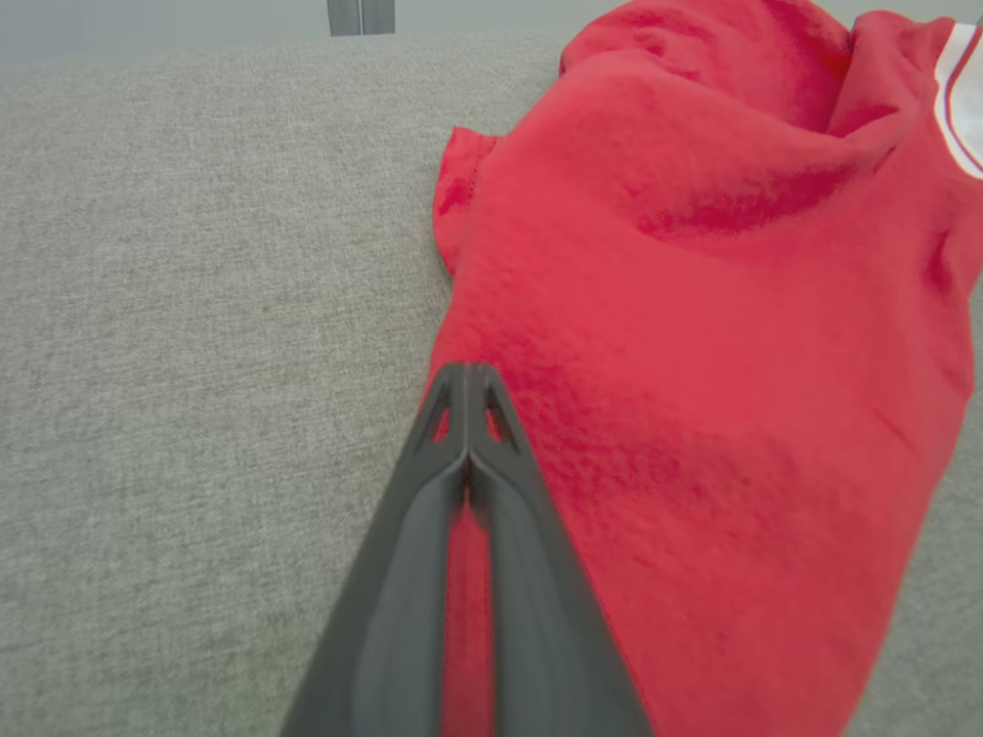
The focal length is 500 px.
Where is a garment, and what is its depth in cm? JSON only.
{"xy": [713, 236], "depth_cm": 15.5}
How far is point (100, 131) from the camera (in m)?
0.19
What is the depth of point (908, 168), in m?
0.18
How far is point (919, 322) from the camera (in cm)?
14.9
